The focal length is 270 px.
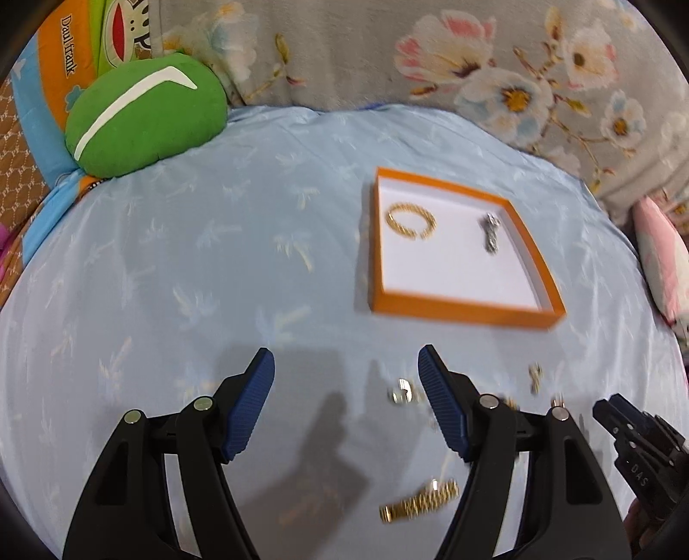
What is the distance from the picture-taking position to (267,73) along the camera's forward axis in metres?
0.406

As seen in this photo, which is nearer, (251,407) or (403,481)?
(251,407)

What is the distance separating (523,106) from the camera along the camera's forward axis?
368mm

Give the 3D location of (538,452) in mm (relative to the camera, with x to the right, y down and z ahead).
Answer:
(62, 56, 54)

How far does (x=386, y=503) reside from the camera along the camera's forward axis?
0.408 ft

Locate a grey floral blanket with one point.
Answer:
(473, 56)

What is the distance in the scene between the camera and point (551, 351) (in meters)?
0.210

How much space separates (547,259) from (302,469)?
0.397 m

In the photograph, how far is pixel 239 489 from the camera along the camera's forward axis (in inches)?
4.71

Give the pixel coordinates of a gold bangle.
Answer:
(411, 220)

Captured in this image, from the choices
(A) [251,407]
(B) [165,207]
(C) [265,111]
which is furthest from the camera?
(C) [265,111]

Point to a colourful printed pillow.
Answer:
(64, 51)

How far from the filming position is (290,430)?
0.498 ft

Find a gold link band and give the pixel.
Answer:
(420,502)

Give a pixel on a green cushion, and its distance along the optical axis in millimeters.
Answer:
(146, 116), 304 millimeters

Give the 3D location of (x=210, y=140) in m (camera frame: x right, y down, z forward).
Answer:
(-0.256, -0.266, 0.408)

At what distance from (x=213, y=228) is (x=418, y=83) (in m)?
0.465

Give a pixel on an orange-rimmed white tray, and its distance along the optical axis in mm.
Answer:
(465, 308), 202 mm

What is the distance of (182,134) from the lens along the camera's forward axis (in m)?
0.366

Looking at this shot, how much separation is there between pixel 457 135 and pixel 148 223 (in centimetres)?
52.5

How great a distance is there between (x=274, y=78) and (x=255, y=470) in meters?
0.615

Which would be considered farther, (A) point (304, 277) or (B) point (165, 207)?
(B) point (165, 207)

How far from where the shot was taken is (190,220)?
0.875 feet
